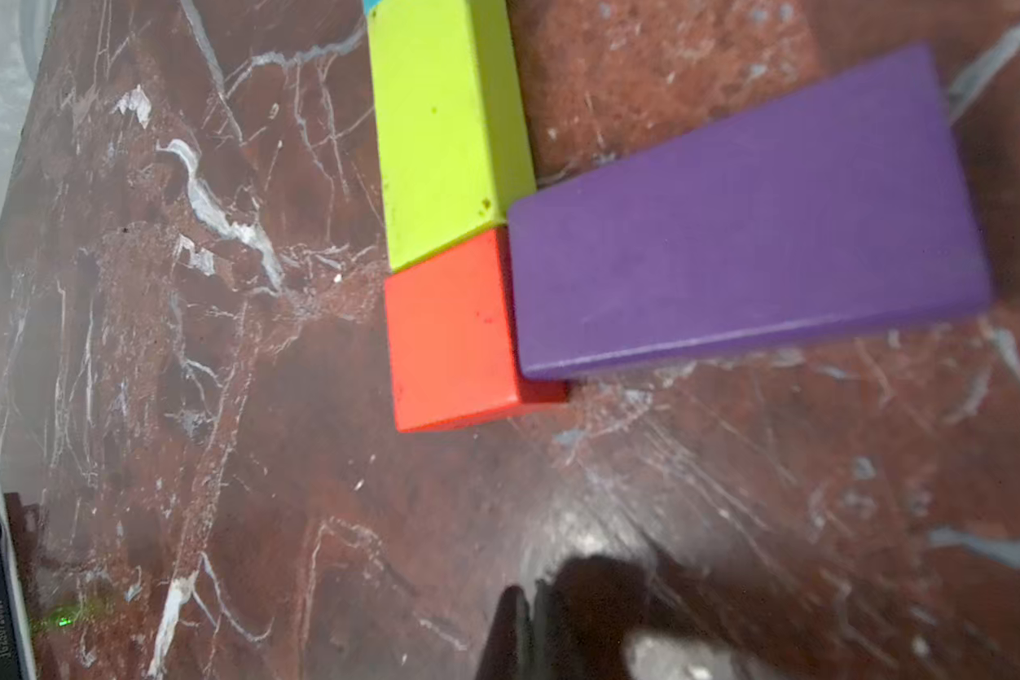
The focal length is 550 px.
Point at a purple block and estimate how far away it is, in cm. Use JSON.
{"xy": [781, 228], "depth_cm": 6.8}
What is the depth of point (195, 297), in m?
0.20
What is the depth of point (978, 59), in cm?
7.1
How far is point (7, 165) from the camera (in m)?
0.44
